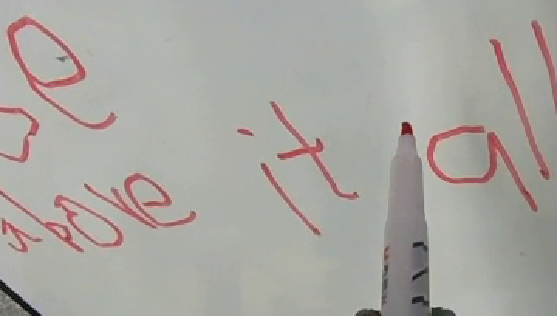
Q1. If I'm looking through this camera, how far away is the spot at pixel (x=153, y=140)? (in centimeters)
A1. 30.0 centimeters

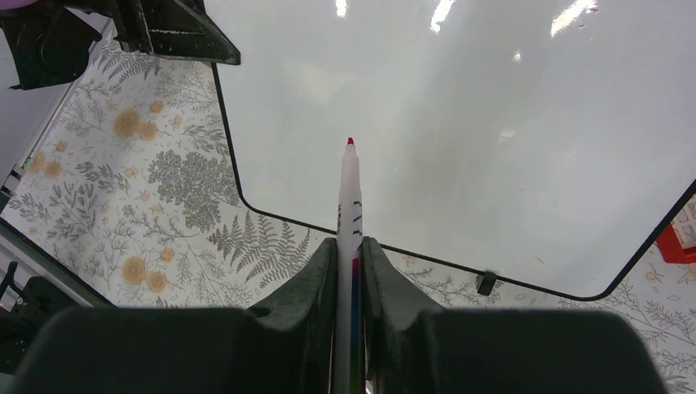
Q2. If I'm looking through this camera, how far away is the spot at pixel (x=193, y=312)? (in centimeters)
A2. 3.4 centimeters

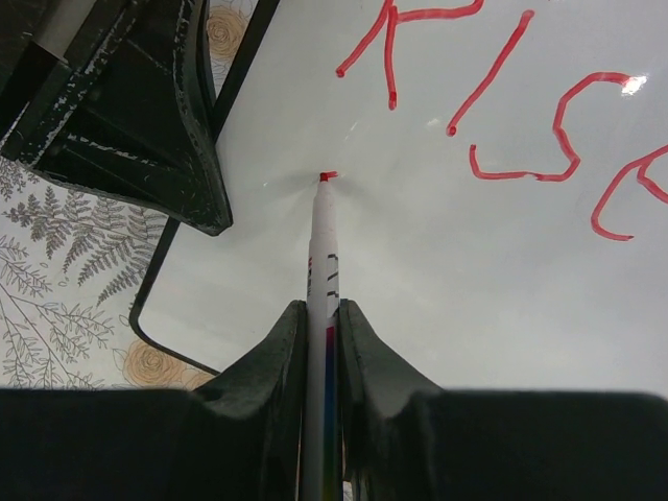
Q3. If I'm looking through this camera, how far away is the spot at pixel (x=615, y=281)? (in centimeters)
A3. 19.0 centimeters

